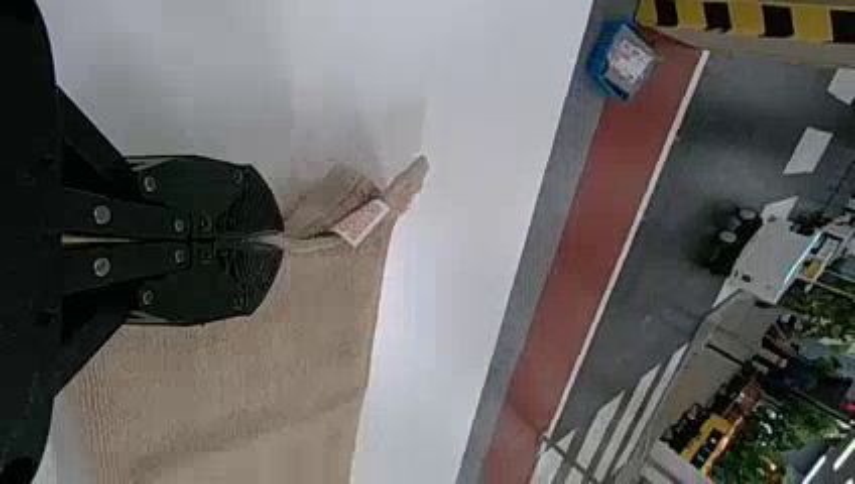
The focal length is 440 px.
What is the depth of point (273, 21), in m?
0.200
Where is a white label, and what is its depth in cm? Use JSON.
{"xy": [361, 222], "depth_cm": 27.4}
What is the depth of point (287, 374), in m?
0.301
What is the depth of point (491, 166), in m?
0.341
